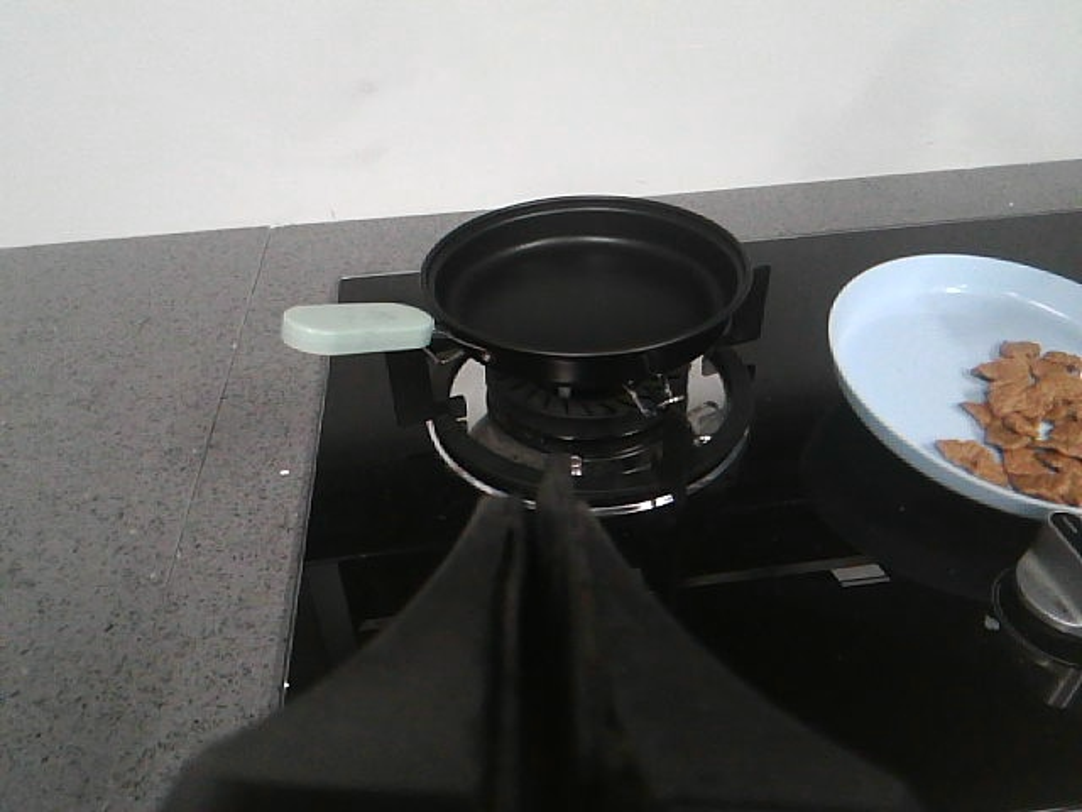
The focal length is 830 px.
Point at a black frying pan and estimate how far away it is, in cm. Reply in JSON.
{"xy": [584, 291], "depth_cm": 45.3}
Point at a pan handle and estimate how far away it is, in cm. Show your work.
Location: (362, 329)
Edges: (281, 329), (433, 329)
Span in pixels = 433 - 281 = 152 px
Actual span ≈ 6.1 cm
Depth = focal length · actual span / span in pixels = 830 · 6.1 / 152 = 33.3 cm
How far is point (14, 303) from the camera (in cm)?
57.7
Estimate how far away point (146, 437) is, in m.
0.458
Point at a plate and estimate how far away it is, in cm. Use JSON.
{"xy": [918, 320], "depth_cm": 49.2}
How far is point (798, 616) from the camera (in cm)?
34.7
